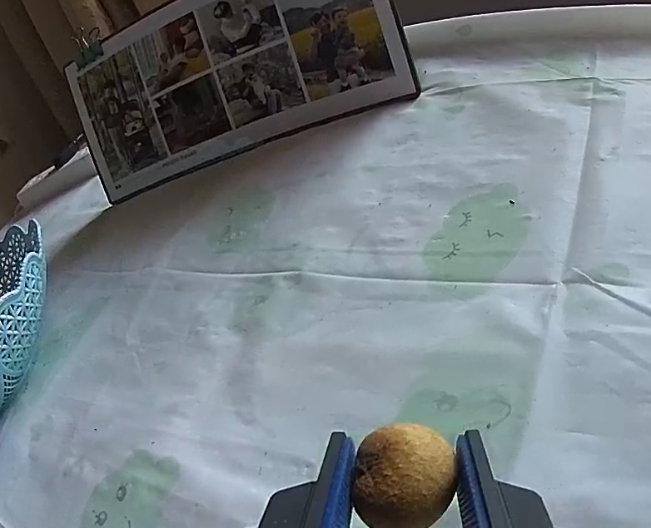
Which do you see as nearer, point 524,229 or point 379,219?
point 524,229

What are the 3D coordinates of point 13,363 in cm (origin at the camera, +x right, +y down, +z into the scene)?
(-18.9, 5.3, 26.1)

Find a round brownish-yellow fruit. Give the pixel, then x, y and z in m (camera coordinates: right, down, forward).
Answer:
(404, 480), at (0.016, 0.046, 0.102)

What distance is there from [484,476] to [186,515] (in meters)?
0.119

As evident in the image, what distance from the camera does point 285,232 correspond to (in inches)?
10.80

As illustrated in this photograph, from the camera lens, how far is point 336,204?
0.906 feet

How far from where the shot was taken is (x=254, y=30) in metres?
0.364

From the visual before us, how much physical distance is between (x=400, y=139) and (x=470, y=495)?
0.254 m

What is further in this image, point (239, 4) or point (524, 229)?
point (239, 4)

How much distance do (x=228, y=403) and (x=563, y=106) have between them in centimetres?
24.3

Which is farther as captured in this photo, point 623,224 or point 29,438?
point 29,438

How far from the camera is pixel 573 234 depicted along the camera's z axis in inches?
7.43

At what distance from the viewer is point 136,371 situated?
0.782 ft

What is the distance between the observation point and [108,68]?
400mm

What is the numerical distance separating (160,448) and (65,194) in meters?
0.486

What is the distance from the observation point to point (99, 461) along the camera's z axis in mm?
201

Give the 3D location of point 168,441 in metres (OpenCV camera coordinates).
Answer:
(-0.066, 0.070, 0.193)

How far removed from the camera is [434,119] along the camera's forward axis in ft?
1.026
